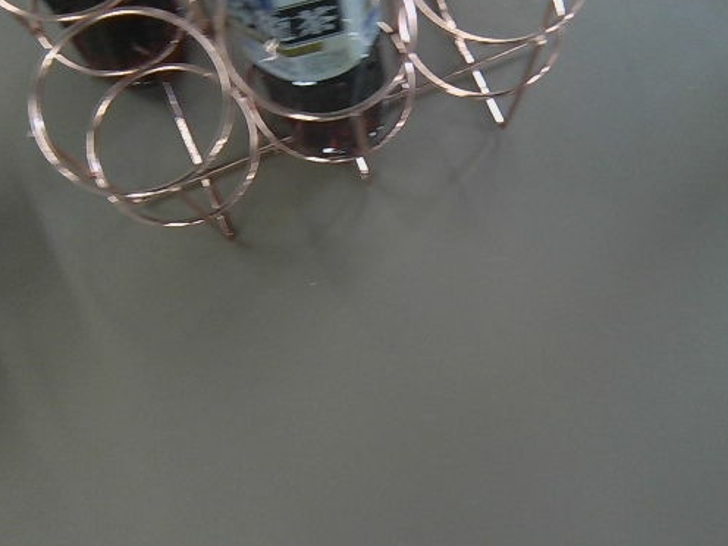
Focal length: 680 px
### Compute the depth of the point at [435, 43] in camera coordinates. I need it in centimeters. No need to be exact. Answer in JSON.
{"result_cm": 42}

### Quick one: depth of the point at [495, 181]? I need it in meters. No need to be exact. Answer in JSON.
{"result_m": 0.41}

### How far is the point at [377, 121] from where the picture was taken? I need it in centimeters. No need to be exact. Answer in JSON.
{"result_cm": 40}

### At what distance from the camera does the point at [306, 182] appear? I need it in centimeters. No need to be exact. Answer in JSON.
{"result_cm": 41}

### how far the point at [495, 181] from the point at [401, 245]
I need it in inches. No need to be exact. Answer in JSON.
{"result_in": 3}

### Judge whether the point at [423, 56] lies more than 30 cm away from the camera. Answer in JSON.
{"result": true}

